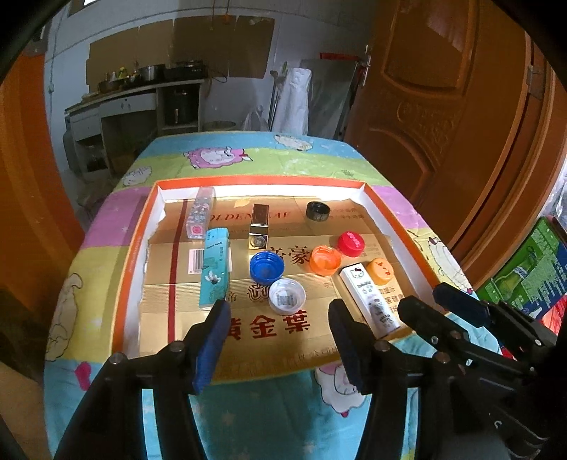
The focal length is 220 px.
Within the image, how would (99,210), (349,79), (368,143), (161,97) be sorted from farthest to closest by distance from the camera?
(161,97), (349,79), (368,143), (99,210)

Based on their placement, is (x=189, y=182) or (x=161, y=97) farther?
(x=161, y=97)

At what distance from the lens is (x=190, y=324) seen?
0.16 metres

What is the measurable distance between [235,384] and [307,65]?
2298mm

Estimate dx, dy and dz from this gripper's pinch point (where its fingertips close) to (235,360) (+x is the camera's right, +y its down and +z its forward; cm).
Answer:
(-3.4, 5.0, 1.4)

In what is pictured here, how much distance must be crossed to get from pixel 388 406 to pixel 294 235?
204mm

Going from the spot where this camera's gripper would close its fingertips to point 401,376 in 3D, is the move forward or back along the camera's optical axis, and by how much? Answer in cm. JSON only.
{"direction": "back", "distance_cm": 7.3}

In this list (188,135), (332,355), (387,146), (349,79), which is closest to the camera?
(332,355)

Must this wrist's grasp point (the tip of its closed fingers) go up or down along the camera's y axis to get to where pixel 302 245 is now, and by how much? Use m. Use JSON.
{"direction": "up", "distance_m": 0.036}

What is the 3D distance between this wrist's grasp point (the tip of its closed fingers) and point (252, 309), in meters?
0.05

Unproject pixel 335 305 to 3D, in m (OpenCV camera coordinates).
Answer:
(0.029, 0.032, 0.111)

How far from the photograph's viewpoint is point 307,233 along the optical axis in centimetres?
24.6

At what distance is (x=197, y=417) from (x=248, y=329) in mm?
83

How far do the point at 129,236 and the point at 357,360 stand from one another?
0.25 meters

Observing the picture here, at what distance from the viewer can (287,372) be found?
144mm

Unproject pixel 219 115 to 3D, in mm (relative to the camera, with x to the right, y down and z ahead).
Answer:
(-570, -1224, 1695)

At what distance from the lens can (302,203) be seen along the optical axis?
292mm

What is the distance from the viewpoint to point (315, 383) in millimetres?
140

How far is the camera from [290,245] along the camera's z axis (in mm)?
229

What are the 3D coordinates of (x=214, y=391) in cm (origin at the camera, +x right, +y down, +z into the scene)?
(-4.8, 10.4, 12.6)

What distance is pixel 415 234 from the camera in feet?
0.98

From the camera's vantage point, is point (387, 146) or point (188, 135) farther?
point (387, 146)

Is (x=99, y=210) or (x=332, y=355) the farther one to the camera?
(x=99, y=210)

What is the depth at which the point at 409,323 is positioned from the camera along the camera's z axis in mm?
116

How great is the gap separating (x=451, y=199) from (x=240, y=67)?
6.422 ft

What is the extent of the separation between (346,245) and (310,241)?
0.04m

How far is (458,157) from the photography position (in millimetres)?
429
